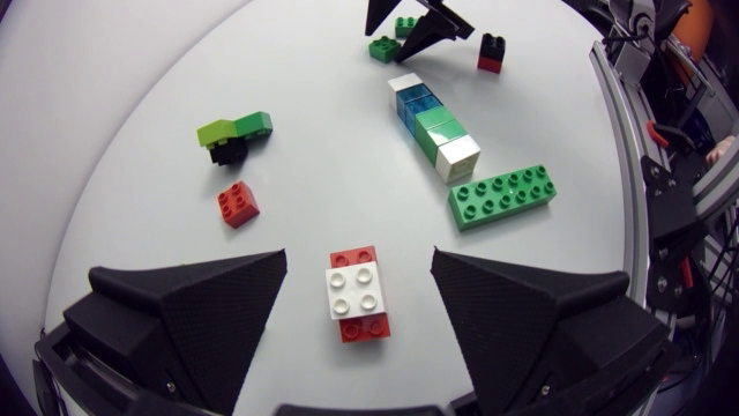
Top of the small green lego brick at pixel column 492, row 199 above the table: 2 cm
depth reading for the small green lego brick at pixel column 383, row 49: 30 cm
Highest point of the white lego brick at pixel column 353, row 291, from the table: 5 cm
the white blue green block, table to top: 3 cm
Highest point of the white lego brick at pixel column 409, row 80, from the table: 3 cm
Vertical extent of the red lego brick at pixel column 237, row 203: 2 cm
